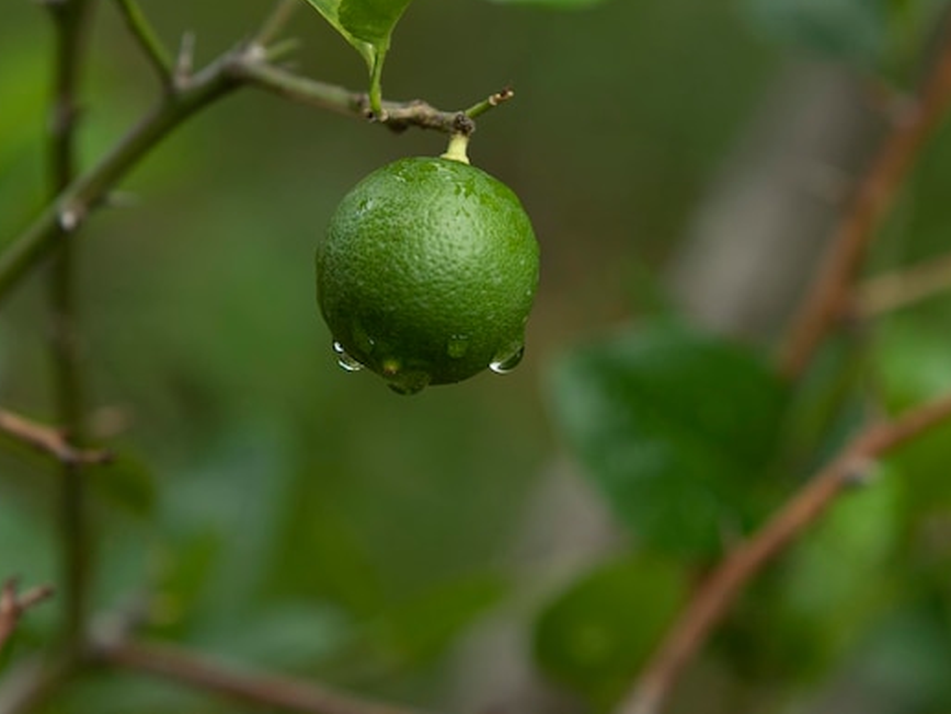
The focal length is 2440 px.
- the green leaf located at (672, 431) width across: 5.2 cm
- the green lime located at (427, 273) width: 4.2 cm
- the green leaf located at (672, 431) z distance from camera: 62.2 cm
